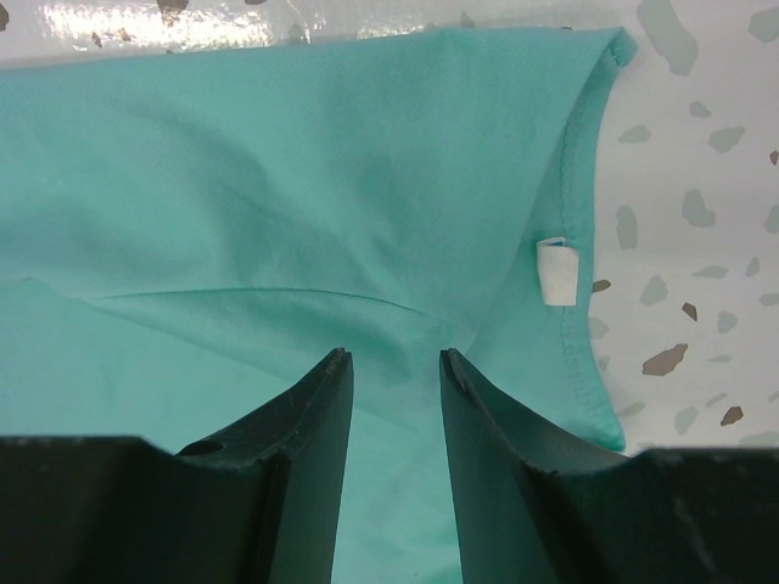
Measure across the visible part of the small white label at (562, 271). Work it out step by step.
True size ≈ 1.7 cm
Edges: (538, 271), (577, 271)
Size in pixels = 577 - 538 = 39 px
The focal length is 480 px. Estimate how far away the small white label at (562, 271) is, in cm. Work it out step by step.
Distance = focal length * true size / size in pixels = 480 * 1.7 / 39 = 20.9 cm
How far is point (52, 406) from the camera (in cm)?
26.6
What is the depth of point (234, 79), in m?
0.182
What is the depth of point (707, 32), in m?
0.164
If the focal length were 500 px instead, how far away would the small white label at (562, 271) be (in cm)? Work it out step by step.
Distance = focal length * true size / size in pixels = 500 * 1.7 / 39 = 21.8 cm
